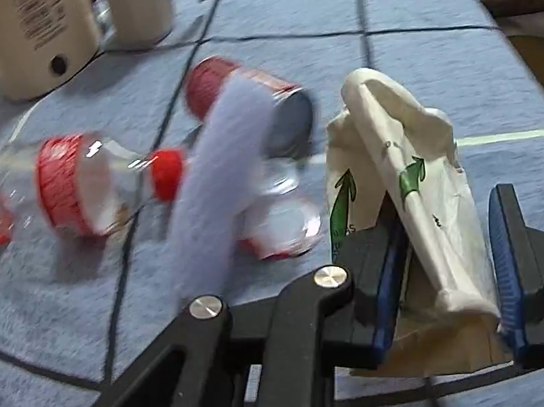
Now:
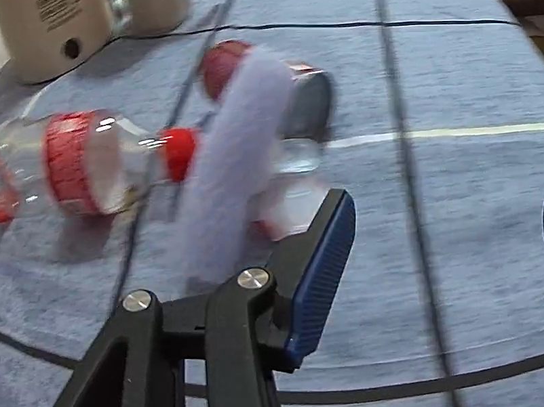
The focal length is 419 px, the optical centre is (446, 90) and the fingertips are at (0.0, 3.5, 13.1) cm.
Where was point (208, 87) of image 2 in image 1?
[192, 104]
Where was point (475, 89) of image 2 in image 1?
[456, 99]
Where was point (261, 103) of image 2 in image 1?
[243, 126]
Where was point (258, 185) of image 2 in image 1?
[244, 203]
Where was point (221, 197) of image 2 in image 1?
[207, 221]
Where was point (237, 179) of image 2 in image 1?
[222, 203]
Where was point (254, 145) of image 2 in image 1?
[237, 169]
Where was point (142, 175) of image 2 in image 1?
[133, 194]
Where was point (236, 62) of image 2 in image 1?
[218, 83]
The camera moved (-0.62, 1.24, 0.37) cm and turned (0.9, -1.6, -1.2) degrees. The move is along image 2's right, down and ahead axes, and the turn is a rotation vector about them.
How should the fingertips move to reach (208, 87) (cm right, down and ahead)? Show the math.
In image 1: (192, 104)
Lens distortion: too large to triangulate
Depth by eye ≈ 23.9 cm
Right of the camera ≈ -15.4 cm
Down from the camera ≈ -0.2 cm
From the fingertips = (right, down, depth) - fingertips = (-15.4, -0.2, 23.9) - (0.0, 3.5, 13.1) = (-15.4, -3.7, 10.8) cm
Between the fingers? no
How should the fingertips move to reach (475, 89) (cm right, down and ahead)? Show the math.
In image 1: (456, 99)
Lens distortion: small
Without the rotation = (456, 99) rotated by (-0.9, 1.6, 1.2) degrees = (467, 106)
Shift in y = 106 - 89 = 17 px
Pixels from centre = 106 - 90 = 16 px
Depth = (focal length · move down - pixels from centre · move ahead) / shift = (419 · 1.24 - 16 · 0.37) / 17 = (519.56 - 5.92) / 17 = 513.64 / 17 = 30.2 cm
Right of the camera = (x - centre x) · depth / focal length = (475 - 446) · 30.2 / 419 = 2.1 cm
Down from the camera = (y - centre y) · depth / focal length = (89 - 90) · 30.2 / 419 = -0.1 cm
From the fingertips = (right, down, depth) - fingertips = (2.1, -0.1, 30.2) - (0.0, 3.5, 13.1) = (2.1, -3.6, 17.1) cm
Between the fingers? no
